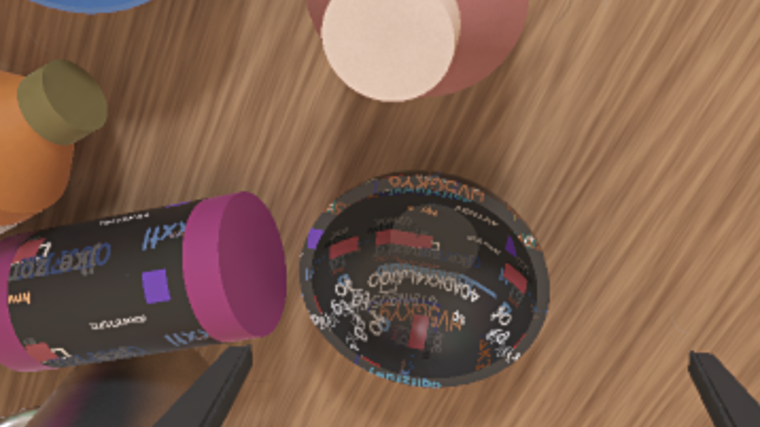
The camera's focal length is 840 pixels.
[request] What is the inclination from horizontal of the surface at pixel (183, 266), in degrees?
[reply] 36 deg.
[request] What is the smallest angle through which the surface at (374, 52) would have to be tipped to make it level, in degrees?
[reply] 0 deg.
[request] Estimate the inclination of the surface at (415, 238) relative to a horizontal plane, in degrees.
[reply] 0 deg.
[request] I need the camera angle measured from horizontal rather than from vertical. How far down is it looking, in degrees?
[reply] 58 deg.
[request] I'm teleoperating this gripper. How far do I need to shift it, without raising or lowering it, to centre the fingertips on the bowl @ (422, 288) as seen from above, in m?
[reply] 0.096 m.
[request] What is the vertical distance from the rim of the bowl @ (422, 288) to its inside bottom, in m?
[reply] 0.034 m.
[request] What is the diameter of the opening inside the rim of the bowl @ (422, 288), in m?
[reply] 0.090 m.
